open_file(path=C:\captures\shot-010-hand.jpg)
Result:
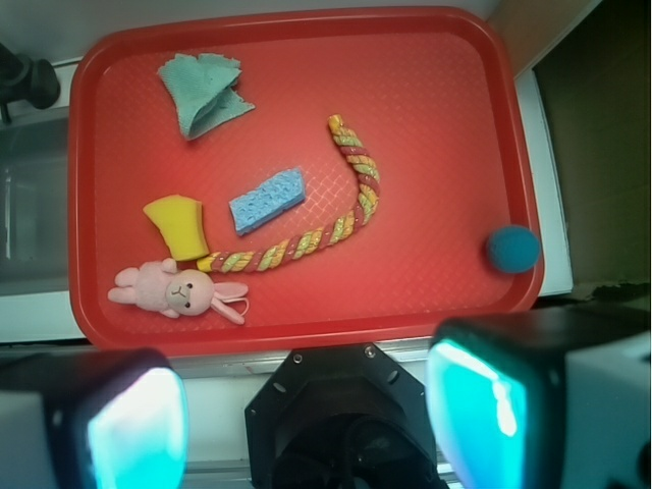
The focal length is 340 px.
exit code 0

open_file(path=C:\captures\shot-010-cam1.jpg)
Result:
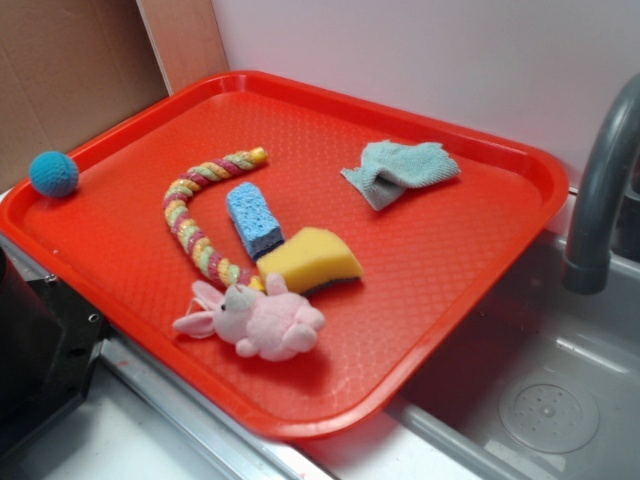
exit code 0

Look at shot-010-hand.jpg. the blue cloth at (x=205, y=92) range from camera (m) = 0.280
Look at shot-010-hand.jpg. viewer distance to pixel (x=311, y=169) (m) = 0.289
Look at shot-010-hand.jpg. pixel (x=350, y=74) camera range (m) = 0.297
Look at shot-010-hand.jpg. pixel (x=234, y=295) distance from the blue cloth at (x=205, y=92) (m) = 0.174
